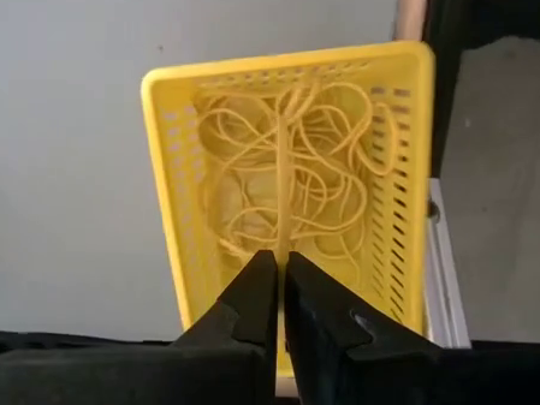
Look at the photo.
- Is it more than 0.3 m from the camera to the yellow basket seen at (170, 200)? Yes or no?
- No
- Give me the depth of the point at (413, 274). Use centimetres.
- 17.9 cm from the camera.
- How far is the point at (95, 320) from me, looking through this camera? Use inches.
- 9.7 in from the camera.
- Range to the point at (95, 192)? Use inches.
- 8.7 in or so.
